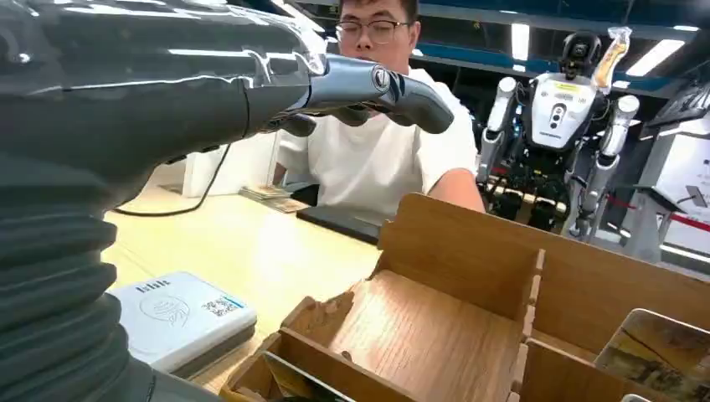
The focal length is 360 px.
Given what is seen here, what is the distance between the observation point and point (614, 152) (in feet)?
5.508

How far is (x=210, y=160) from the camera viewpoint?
592mm

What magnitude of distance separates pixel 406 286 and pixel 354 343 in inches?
2.39

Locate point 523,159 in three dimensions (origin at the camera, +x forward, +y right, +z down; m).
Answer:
(1.872, 0.854, -0.227)

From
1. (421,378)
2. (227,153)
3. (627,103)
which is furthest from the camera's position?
(627,103)

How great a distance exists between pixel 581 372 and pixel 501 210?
194.8 centimetres

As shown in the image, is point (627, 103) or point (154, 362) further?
point (627, 103)

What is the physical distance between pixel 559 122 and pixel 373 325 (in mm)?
1831

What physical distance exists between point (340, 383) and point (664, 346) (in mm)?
123

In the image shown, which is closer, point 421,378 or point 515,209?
point 421,378

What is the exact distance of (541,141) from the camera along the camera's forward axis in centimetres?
174.6

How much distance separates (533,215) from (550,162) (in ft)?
0.952

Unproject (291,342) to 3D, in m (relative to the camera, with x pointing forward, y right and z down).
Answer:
(0.155, -0.030, 0.061)

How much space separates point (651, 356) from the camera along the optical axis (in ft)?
0.440

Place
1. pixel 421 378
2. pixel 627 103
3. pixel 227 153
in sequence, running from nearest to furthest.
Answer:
pixel 421 378 < pixel 227 153 < pixel 627 103

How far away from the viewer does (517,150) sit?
1.876 meters

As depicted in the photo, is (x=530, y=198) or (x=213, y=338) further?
(x=530, y=198)

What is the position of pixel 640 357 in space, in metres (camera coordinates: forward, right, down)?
(0.137, 0.108, 0.060)

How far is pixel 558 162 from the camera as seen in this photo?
1821 millimetres

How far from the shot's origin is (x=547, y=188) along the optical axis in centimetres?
185.4

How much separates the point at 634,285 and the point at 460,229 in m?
0.098

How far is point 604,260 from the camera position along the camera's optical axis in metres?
0.200

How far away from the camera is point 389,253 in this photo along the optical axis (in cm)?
25.7
